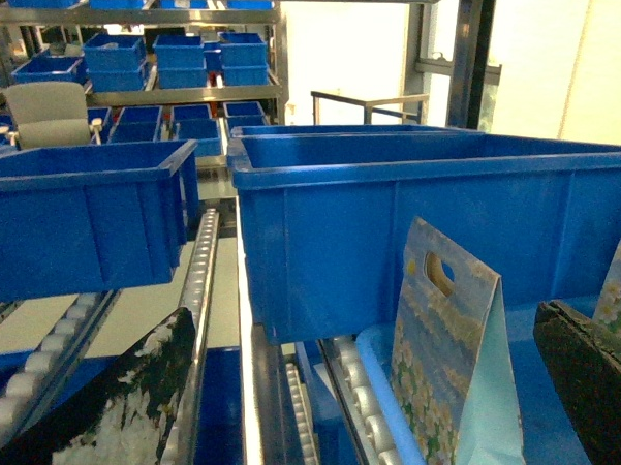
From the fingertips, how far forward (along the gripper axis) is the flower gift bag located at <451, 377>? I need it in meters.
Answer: 0.093 m
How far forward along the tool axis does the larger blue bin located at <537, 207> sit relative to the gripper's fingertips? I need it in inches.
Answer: 11.5 in
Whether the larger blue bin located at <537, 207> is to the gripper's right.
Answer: yep
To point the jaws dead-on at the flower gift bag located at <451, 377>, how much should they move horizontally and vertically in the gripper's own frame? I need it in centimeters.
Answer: right by 6.4 cm, then down by 13.6 cm
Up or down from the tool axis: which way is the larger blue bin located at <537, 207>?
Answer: down
